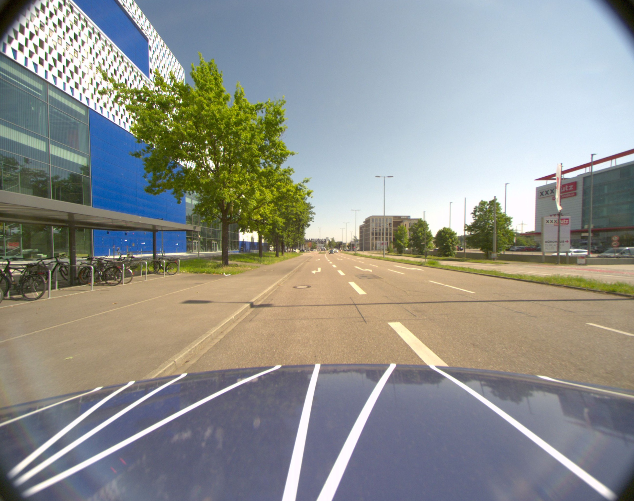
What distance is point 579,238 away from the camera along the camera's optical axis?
6798 cm

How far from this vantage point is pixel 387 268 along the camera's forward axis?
58.3ft

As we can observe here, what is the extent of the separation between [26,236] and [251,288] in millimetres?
87702

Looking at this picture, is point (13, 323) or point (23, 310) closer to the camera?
point (13, 323)

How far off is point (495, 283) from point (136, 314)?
12.8m

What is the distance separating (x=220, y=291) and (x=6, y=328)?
4834 millimetres

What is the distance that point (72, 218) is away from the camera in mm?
6056

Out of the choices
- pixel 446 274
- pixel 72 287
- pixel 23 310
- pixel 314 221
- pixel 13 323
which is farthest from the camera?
pixel 314 221

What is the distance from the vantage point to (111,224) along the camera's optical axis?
809 cm

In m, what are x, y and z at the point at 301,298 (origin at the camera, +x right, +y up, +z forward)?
(-0.57, -1.60, 7.83)

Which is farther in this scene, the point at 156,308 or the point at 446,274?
the point at 446,274

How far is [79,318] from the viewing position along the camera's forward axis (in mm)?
5155

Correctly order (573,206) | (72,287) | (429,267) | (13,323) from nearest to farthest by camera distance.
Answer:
(13,323), (72,287), (429,267), (573,206)

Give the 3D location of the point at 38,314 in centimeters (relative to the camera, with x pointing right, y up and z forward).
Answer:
(-680, -149, 540)

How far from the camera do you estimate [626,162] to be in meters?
62.7

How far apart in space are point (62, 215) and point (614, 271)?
34.5 meters

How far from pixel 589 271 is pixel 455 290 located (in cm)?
2130

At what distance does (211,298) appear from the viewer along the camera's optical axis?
290 inches

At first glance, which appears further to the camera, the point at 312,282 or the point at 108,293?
the point at 312,282

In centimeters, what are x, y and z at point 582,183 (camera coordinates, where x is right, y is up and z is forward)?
(8734, 2298, 7355)

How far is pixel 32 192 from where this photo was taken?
83.8 ft

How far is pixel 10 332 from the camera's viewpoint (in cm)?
422

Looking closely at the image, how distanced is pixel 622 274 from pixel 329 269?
2215 centimetres
